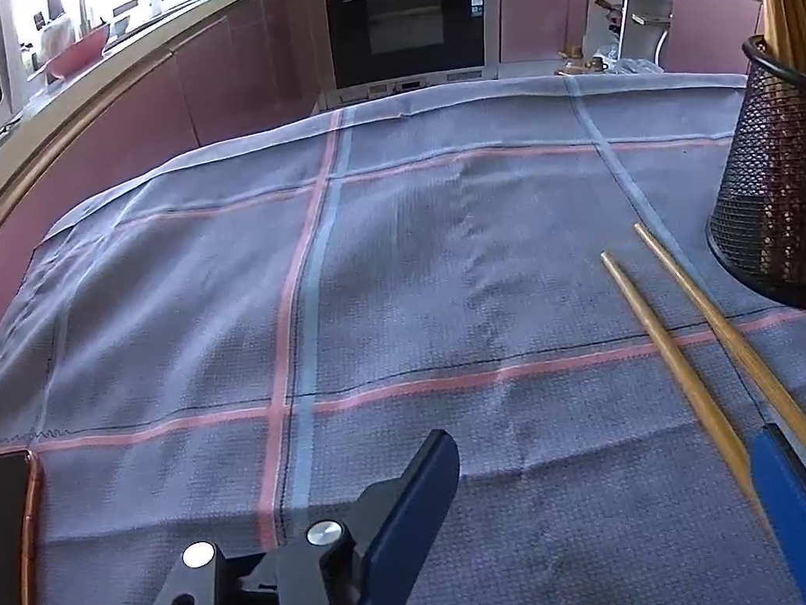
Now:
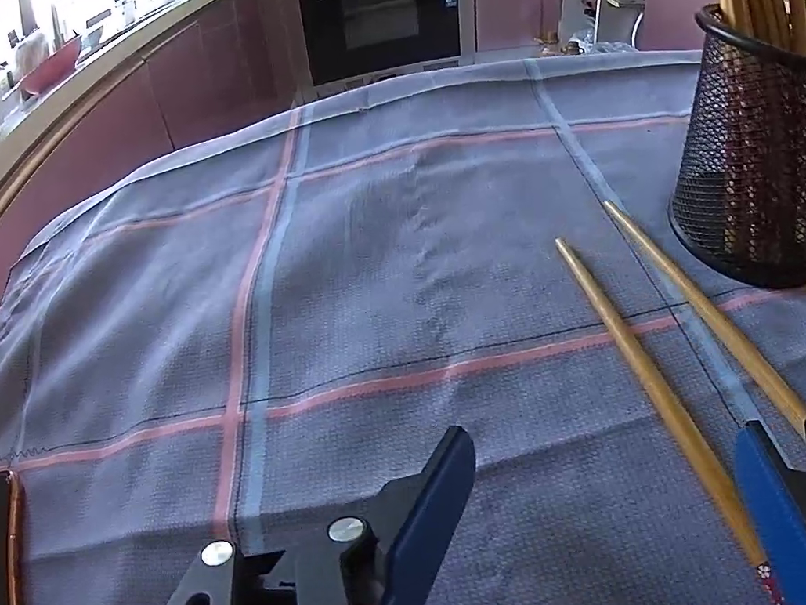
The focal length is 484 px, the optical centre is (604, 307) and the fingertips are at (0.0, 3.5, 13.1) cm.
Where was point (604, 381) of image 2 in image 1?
[649, 388]
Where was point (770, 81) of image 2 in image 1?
out of view
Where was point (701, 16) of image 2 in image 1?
[747, 47]
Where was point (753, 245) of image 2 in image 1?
[787, 266]
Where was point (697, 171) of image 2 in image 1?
[736, 194]
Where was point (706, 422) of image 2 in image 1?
[743, 430]
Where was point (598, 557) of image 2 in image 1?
[644, 553]
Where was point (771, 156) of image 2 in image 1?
out of view
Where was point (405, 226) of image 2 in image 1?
[451, 232]
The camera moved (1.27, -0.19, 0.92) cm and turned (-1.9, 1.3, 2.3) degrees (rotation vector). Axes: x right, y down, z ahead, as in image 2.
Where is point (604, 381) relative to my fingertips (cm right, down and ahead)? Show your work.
In image 1: (649, 388)
Lens distortion: small
With the camera's turn undone = (649, 388) rotated by (1.9, -1.3, -2.3) degrees = (641, 370)
Disparity in x = 641 - 604 = 37 px
Pixels from centre = 641 - 604 = 37 px
Depth = (focal length * move right - pixels from centre * move ahead) / disparity = (484 * 1.27 - 37 * 0.92) / 37 = (614.68 - 34.04) / 37 = 580.64 / 37 = 15.7 cm
Right of the camera = (x - centre x) * depth / focal length = (604 - 604) * 15.7 / 484 = 0.0 cm
Down from the camera = (y - centre y) * depth / focal length = (381 - 307) * 15.7 / 484 = 2.4 cm
From the fingertips = (right, down, depth) - fingertips = (0.0, 2.4, 15.7) - (0.0, 3.5, 13.1) = (0.0, -1.1, 2.6) cm
Is that point where the fingertips would close? no
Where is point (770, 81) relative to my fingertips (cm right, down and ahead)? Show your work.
In image 1: out of view, so can't triangulate
Depth by eye ~ 13.9 cm
Right of the camera ~ 5.4 cm
Down from the camera ~ -7.4 cm
From the fingertips = (right, down, depth) - fingertips = (5.4, -7.4, 13.9) - (0.0, 3.5, 13.1) = (5.4, -10.9, 0.8) cm
Is that point where the fingertips would close? no
